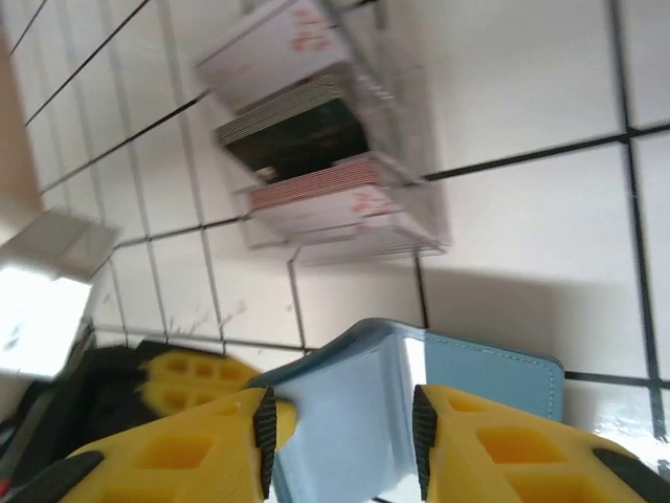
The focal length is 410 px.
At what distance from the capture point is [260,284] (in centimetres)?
31.6

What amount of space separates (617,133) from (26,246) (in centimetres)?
21.0

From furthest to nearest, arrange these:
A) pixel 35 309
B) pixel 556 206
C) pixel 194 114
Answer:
pixel 194 114 > pixel 556 206 > pixel 35 309

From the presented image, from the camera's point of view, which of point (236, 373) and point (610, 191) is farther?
point (236, 373)

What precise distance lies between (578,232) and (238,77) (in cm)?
17.3

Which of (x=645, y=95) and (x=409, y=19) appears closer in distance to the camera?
(x=645, y=95)

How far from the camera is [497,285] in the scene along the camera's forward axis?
201mm

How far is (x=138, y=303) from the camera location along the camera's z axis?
0.455m

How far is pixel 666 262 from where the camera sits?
158mm

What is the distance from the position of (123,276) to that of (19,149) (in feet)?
1.155

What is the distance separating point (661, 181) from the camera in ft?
0.509

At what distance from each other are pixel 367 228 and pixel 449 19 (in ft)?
0.351

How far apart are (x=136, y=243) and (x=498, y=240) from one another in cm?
37.5

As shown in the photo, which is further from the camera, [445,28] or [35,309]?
[445,28]

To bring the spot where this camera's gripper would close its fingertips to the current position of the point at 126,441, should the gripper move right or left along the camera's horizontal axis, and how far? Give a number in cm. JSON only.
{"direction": "left", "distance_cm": 3.6}

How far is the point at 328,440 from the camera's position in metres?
0.193

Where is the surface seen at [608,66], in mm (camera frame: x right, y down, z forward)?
(107, -74, 160)

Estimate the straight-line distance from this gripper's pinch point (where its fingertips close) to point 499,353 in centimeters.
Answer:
10.5

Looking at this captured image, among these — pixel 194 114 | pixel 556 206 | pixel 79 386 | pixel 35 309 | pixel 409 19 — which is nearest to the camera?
pixel 35 309

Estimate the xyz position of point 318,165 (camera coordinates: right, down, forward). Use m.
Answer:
(-0.008, -0.046, 0.208)

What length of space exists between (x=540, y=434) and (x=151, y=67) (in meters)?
0.409

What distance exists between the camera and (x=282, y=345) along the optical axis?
311 millimetres

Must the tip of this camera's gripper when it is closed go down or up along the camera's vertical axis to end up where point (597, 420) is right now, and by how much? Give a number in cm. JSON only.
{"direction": "down", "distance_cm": 3.9}

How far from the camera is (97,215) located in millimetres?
490

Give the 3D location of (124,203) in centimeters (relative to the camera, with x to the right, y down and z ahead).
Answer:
(-22.6, -5.6, 44.1)

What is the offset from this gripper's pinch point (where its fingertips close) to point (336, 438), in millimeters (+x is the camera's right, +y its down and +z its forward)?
(-1, 52, 102)

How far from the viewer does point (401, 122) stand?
0.720ft
